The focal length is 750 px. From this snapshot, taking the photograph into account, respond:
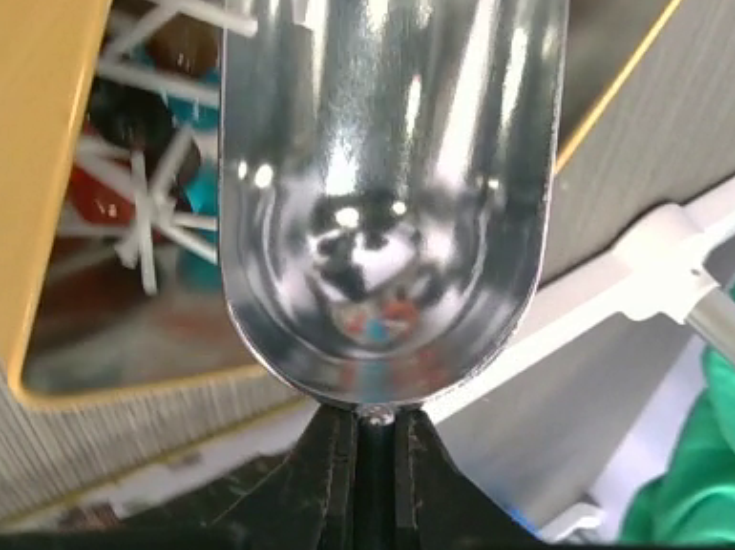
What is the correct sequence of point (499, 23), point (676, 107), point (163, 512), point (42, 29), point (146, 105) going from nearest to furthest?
point (42, 29)
point (499, 23)
point (146, 105)
point (163, 512)
point (676, 107)

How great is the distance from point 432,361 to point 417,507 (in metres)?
0.046

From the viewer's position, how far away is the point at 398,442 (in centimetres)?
11.5

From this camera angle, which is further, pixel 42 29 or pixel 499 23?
pixel 499 23

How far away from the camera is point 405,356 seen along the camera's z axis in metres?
0.132

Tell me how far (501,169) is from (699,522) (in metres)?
0.347

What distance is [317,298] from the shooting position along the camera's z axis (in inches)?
5.12

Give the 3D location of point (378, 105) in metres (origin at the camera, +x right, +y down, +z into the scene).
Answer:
(0.002, -0.028, 0.127)

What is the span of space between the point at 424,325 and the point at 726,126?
0.290m

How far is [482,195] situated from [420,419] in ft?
0.132

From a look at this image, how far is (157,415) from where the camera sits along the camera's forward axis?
0.239 m

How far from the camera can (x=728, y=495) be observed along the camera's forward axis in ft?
1.299

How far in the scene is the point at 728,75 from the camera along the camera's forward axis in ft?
1.058

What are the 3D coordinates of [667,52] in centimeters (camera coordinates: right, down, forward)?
(11.1, -8.2, 27.8)

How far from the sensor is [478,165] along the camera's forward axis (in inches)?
5.13

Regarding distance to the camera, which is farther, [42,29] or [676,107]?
[676,107]

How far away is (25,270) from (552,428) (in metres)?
0.488

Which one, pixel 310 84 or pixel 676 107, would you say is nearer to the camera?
pixel 310 84

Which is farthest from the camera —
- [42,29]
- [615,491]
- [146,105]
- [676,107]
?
[615,491]

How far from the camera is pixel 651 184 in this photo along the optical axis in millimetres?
350

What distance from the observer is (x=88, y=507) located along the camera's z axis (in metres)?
0.237

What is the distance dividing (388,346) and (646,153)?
0.236 meters

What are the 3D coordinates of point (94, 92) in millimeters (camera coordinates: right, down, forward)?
(-50, -33, 141)
